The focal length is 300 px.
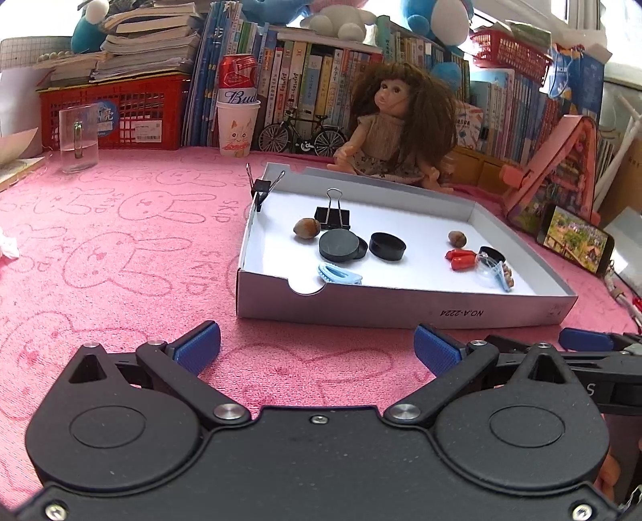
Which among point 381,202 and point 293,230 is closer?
point 293,230

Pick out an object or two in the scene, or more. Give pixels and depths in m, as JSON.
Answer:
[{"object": "pink towel", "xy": [119, 248], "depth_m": 0.207}]

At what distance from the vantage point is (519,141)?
586 millimetres

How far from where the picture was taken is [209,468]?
42 millimetres

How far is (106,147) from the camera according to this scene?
47.3 centimetres

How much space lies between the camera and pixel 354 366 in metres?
0.159

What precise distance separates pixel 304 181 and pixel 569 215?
0.448m

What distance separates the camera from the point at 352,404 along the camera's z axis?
13.6cm

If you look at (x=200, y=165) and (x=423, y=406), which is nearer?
(x=423, y=406)

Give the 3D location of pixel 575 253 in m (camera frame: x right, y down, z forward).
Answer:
(0.440, 0.001, 0.373)

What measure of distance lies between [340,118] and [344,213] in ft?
1.135

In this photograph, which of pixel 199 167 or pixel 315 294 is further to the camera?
pixel 199 167

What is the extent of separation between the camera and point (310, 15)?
52.6cm

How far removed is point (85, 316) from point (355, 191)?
0.321m

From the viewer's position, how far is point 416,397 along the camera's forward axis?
0.065 m

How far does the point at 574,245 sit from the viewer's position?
0.374 metres

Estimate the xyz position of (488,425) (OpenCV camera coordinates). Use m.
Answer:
(0.037, 0.037, 0.049)

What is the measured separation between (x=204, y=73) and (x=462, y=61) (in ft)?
1.808
